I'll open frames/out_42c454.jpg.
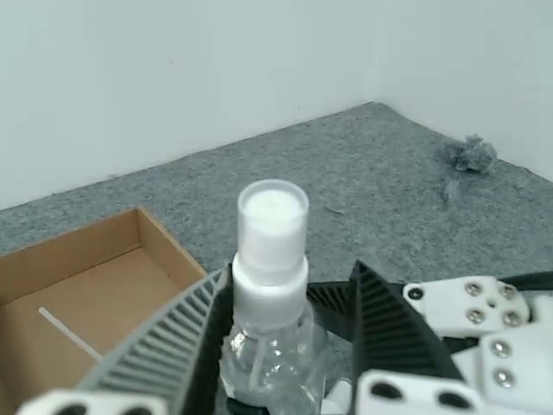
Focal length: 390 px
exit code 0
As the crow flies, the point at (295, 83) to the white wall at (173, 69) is 21.8 cm.
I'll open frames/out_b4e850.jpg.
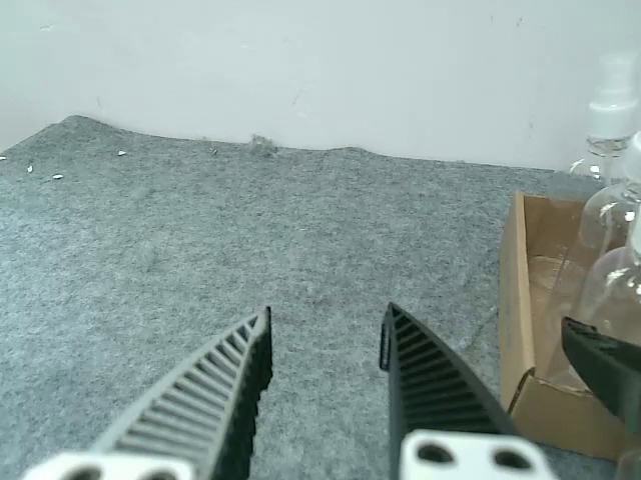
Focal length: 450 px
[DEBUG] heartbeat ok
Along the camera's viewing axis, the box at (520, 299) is 22.8 cm out.
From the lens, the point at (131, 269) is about 33.8 cm away.
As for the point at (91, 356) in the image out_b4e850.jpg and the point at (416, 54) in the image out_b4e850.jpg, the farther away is the point at (416, 54) in the image out_b4e850.jpg.
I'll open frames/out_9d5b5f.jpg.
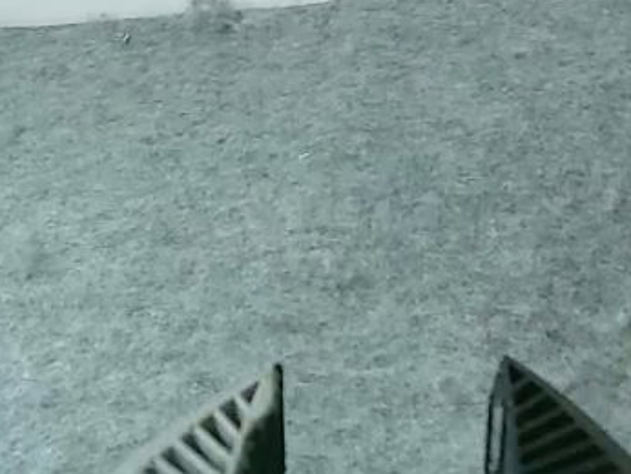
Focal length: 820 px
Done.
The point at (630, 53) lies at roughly 36.7 cm from the camera.
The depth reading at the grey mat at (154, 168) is 37.5 cm.
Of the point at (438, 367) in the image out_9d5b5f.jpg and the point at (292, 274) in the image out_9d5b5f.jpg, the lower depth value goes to the point at (438, 367) in the image out_9d5b5f.jpg.
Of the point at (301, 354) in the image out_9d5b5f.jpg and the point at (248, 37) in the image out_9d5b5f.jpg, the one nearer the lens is the point at (301, 354) in the image out_9d5b5f.jpg.
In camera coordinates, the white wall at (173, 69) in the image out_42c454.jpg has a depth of 48.7 cm.
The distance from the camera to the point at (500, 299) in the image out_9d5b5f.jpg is 27.4 cm.
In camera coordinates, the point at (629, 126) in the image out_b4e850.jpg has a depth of 23.3 cm.
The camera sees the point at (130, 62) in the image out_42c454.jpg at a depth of 45.0 cm.
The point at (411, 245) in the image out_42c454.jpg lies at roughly 43.3 cm from the camera.
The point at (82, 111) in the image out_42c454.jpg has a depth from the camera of 44.3 cm.
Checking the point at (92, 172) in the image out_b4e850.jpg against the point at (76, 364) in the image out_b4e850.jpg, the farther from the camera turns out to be the point at (92, 172) in the image out_b4e850.jpg.
